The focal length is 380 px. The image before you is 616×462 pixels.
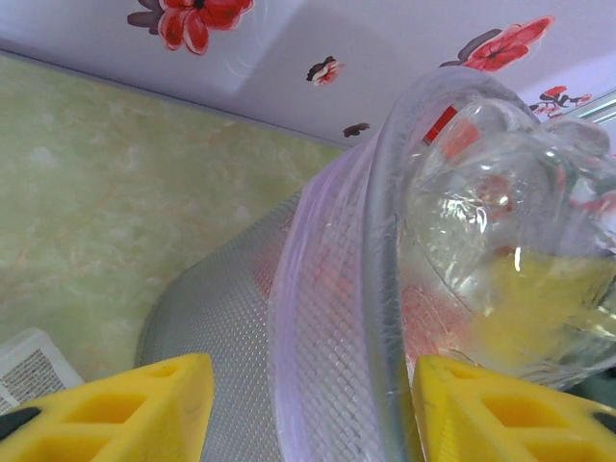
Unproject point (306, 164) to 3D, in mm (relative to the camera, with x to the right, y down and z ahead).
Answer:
(-2, -88, 500)

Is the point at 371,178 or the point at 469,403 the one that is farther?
the point at 371,178

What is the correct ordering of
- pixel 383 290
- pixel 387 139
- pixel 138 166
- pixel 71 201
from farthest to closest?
pixel 138 166
pixel 71 201
pixel 387 139
pixel 383 290

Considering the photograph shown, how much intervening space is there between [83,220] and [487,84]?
12.07 inches

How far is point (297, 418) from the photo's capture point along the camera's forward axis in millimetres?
116

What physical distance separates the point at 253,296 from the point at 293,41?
287mm

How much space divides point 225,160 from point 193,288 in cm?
19.4

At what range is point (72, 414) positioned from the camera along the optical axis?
63 millimetres

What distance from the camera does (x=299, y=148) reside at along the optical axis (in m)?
0.501

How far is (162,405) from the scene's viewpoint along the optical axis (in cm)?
6.5

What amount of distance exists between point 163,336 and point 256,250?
4.85 inches

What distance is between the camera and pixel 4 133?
292mm

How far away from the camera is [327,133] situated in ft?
1.800

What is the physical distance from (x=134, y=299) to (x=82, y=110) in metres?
0.176

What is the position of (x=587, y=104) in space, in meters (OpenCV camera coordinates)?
(0.444, -0.201, 0.595)

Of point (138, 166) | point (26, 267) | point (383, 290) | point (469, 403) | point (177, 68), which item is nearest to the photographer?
point (469, 403)

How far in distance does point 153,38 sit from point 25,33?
0.325 ft

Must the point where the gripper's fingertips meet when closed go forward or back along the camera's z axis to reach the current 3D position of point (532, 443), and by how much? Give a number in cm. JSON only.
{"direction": "back", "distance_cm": 3.9}

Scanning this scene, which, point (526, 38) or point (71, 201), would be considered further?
point (526, 38)

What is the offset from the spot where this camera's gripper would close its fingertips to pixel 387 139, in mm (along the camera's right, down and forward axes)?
(23, -57, 18)

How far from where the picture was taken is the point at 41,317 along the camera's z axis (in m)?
0.273

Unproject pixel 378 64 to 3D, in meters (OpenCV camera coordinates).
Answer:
(0.080, -0.189, 0.426)

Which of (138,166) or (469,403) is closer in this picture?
(469,403)

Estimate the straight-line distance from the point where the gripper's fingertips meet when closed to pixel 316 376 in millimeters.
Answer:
20

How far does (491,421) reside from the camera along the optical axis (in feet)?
0.197

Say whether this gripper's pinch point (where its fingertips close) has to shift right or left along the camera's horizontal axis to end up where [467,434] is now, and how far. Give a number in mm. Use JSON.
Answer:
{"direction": "right", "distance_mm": 26}

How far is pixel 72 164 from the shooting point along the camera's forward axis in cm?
31.7
